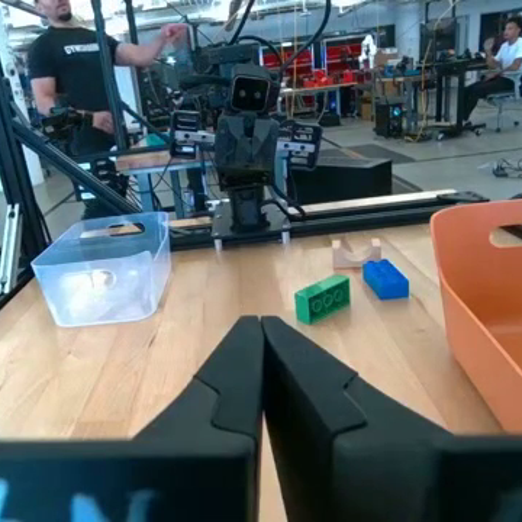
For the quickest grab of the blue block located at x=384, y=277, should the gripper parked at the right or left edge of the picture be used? right
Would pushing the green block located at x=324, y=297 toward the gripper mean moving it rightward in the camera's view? no
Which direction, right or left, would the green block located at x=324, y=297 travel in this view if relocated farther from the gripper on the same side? right
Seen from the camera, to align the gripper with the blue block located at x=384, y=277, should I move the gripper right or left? right
